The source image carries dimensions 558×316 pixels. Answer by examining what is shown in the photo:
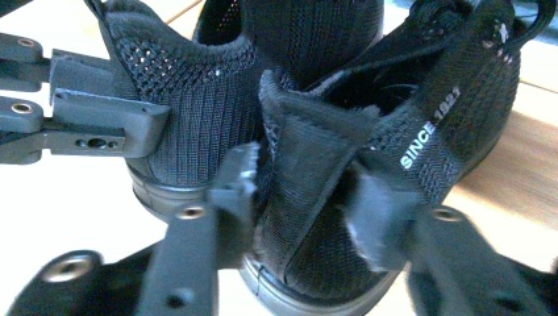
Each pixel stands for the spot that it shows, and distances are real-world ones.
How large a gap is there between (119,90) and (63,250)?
0.437 feet

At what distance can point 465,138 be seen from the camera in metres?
0.143

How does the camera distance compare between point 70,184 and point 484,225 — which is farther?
point 70,184

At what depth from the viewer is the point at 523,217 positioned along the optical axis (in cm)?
17.4

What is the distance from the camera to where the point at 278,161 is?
0.094 m

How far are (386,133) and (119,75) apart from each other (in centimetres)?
11.3

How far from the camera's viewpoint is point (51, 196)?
211 mm

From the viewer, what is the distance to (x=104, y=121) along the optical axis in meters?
0.117

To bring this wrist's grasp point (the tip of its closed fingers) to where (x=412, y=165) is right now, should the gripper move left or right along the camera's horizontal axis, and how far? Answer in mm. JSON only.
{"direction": "right", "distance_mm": 49}

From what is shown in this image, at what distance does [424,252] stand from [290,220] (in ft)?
0.181

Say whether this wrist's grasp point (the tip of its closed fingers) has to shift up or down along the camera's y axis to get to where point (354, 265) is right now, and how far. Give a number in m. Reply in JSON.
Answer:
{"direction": "down", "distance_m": 0.039}

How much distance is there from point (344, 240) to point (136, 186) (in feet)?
0.372

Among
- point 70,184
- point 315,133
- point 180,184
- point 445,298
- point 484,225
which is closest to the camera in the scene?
point 445,298

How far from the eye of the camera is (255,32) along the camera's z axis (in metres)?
0.149

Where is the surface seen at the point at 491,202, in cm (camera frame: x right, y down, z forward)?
(13.6, 2.8, 18.1)

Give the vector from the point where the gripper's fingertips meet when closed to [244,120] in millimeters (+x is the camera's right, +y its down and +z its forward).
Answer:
(-26, -25, 30)

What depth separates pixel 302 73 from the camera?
17.6 cm

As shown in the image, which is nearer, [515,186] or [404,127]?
[404,127]

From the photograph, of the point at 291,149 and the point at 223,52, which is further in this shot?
the point at 223,52

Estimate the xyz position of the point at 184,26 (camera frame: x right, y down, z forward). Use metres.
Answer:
(-0.099, -0.138, 0.302)

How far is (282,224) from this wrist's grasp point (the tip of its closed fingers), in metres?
0.022

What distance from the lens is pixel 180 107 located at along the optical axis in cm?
12.7

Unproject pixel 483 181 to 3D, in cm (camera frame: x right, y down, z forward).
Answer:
(13.6, 1.6, 18.9)

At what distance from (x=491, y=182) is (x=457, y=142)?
75 mm

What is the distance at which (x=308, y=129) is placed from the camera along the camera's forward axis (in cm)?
10.0

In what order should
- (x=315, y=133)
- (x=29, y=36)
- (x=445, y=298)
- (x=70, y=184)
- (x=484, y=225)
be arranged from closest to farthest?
(x=445, y=298) → (x=315, y=133) → (x=484, y=225) → (x=70, y=184) → (x=29, y=36)

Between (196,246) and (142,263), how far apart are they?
0.017 meters
